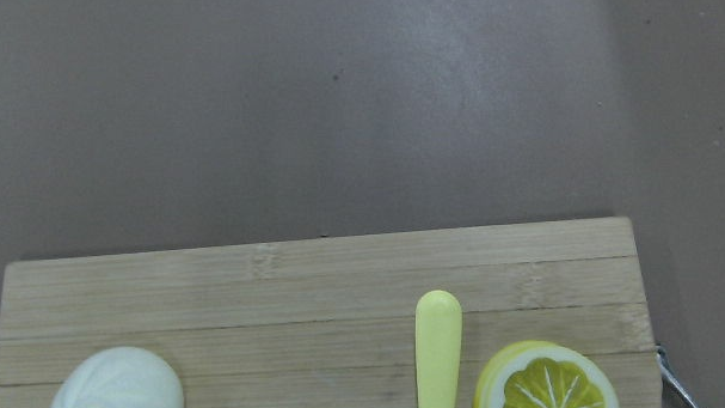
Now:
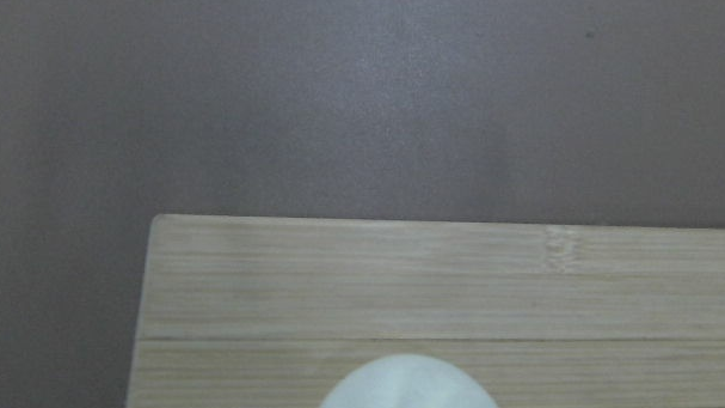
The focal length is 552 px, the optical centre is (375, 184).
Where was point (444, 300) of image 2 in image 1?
[177, 304]
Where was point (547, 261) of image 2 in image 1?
[252, 270]
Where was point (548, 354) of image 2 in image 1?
[243, 336]
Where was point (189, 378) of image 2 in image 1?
[22, 362]
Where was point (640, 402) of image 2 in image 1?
[304, 365]
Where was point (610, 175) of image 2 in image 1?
[333, 194]
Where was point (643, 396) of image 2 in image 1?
[307, 361]
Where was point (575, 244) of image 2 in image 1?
[273, 257]
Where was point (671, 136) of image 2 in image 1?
[391, 155]
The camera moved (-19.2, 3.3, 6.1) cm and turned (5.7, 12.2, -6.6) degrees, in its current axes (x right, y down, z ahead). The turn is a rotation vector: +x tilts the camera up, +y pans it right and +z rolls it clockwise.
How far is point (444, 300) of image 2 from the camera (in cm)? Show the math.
In image 1: (177, 304)
Lens distortion: small
Without the rotation = (177, 304) rotated by (-5.7, -12.2, 6.6) degrees = (5, 346)
Parallax in x = 5 − 444 = -439 px
Pixels from centre = 5 − 375 = -370 px
Depth = (focal length × move right − pixels from centre × move ahead) ÷ parallax = (552 × (-19.2) − (-370) × 6.1) ÷ (-439) = (-10598.4 − (-2257)) ÷ (-439) = -8341.4 ÷ (-439) = 19.0 cm
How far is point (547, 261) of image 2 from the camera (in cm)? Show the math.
In image 1: (252, 270)
Lens distortion: small
Without the rotation = (252, 270) rotated by (-5.7, -12.2, 6.6) degrees = (103, 313)
Parallax in x = 103 − 547 = -444 px
Pixels from centre = 103 − 375 = -272 px
Depth = (focal length × move right − pixels from centre × move ahead) ÷ parallax = (552 × (-19.2) − (-272) × 6.1) ÷ (-444) = (-10598.4 − (-1659.2)) ÷ (-444) = -8939.2 ÷ (-444) = 20.1 cm
